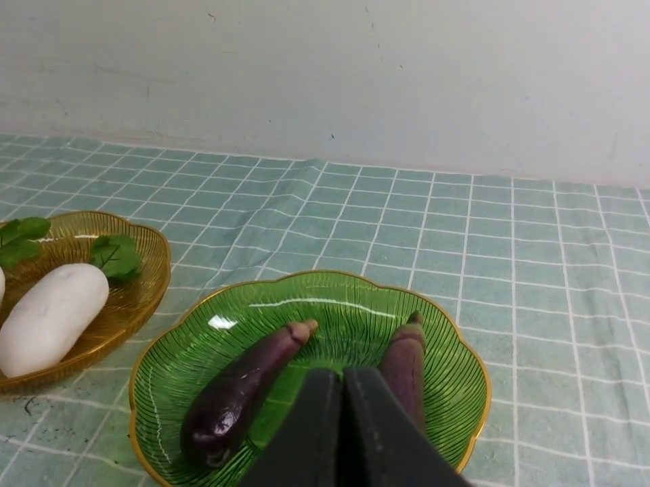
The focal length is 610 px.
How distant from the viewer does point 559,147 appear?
0.758 metres

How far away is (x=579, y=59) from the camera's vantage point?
695mm

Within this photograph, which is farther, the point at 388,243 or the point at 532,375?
the point at 388,243

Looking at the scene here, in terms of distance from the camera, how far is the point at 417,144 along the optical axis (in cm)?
80.2

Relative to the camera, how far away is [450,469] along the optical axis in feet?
0.261

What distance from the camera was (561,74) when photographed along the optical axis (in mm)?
708

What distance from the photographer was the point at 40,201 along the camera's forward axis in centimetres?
75.9

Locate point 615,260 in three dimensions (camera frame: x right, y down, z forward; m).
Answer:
(0.292, 0.017, 0.621)

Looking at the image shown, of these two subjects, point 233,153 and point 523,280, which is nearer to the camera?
point 523,280

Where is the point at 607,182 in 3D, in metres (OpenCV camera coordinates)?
(0.350, -0.075, 0.767)

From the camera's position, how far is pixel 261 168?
0.827m

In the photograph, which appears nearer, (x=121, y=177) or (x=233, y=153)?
(x=121, y=177)

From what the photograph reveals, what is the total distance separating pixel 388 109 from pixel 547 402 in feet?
1.461

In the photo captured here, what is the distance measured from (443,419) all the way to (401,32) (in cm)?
47.4

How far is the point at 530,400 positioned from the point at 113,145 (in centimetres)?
69.4

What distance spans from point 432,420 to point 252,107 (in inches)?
20.91

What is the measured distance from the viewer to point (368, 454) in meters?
0.083

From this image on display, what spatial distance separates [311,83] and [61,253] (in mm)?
373

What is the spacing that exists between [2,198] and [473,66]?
23.55 inches

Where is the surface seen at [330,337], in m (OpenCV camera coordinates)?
(0.005, 0.079, 0.515)

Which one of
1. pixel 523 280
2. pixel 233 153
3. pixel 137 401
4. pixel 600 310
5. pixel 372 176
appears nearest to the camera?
pixel 137 401

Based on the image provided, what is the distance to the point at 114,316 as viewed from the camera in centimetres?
54.9

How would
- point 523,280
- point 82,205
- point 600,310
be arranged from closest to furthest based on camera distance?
1. point 600,310
2. point 523,280
3. point 82,205
